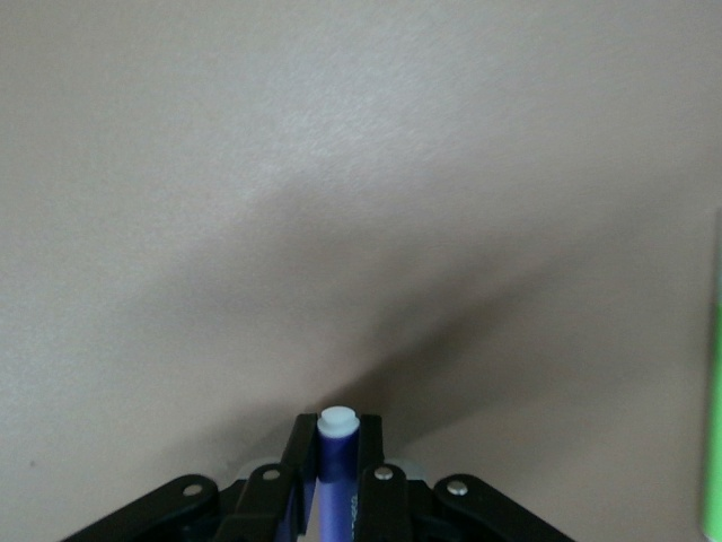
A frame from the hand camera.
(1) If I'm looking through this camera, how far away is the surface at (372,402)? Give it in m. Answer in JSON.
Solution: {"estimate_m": 0.161}
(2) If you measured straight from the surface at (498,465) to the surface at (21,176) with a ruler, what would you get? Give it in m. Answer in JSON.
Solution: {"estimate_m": 0.198}
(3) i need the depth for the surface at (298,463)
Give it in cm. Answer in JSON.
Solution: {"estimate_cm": 12.7}
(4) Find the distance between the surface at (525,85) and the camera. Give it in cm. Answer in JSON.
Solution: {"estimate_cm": 14.2}
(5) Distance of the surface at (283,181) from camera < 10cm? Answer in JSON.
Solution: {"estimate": false}
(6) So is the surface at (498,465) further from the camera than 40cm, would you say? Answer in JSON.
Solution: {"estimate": false}
